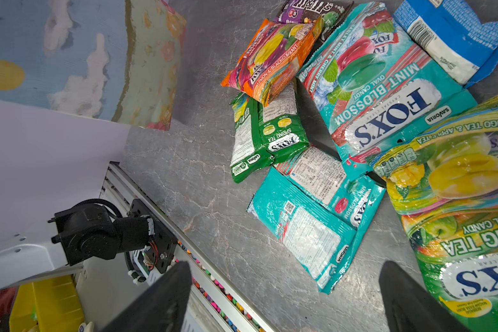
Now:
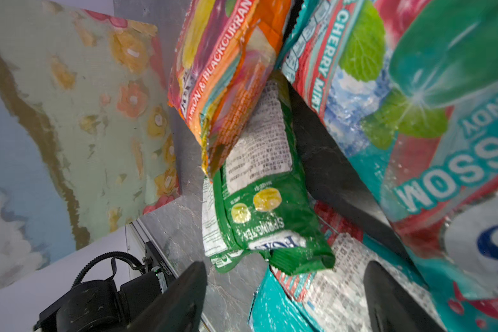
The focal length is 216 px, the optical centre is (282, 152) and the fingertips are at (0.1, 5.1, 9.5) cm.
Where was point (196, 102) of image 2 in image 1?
[264, 76]
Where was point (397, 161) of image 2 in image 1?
[336, 108]
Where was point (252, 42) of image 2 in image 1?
[293, 61]
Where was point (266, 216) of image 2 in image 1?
[283, 129]
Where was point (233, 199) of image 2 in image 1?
[266, 124]
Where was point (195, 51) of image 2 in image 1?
[266, 58]
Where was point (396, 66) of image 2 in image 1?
[339, 78]
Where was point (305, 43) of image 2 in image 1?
[311, 67]
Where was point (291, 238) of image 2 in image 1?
[292, 138]
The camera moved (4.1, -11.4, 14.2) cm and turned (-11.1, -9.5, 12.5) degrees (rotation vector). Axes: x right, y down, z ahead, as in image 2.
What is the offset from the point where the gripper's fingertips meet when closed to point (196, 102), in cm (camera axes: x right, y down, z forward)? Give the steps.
Match in image 1: (264, 76)
Lens distortion: small
With the camera's turn undone = (264, 76) rotated by (11.1, 9.5, -12.5) degrees = (277, 28)
Parallax in x = 277 - 196 = 81 px
Pixels from centre = 277 - 282 = -5 px
Depth = (focal length * move right - pixels from centre * move ahead) / parallax = (216 * 4.1 - (-5) * 14.2) / 81 = (885.6 - (-71)) / 81 = 956.6 / 81 = 11.8 cm
Right of the camera ≈ -4.7 cm
Down from the camera ≈ -2.5 cm
From the fingertips = (right, down, depth) - fingertips = (-4.7, -2.5, 11.8) - (0.1, 5.1, 9.5) = (-4.8, -7.6, 2.3) cm
Between the fingers? no
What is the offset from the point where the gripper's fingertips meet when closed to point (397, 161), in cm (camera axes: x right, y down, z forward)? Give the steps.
Match in image 1: (336, 108)
Lens distortion: small, but non-square pixels can throw off triangulation
Depth ≈ 8.3 cm
Right of the camera = (x - centre x) * depth / focal length = (397 - 282) * 8.3 / 216 = 4.4 cm
Down from the camera = (y - centre y) * depth / focal length = (161 - 152) * 8.3 / 216 = 0.3 cm
From the fingertips = (right, down, depth) - fingertips = (4.4, 0.3, 8.3) - (0.1, 5.1, 9.5) = (4.3, -4.8, -1.2) cm
Between the fingers? no
